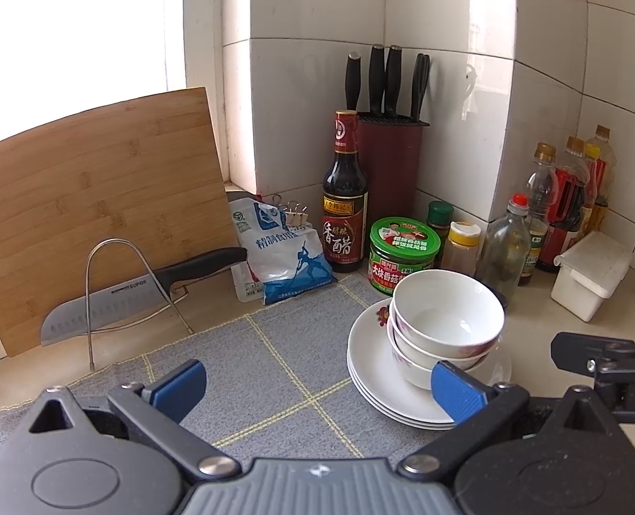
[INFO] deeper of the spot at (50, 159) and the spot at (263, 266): The spot at (263, 266)
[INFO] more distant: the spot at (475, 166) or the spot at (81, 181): The spot at (475, 166)
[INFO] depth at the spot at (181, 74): 478 mm
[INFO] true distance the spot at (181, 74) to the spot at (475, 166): 484 mm
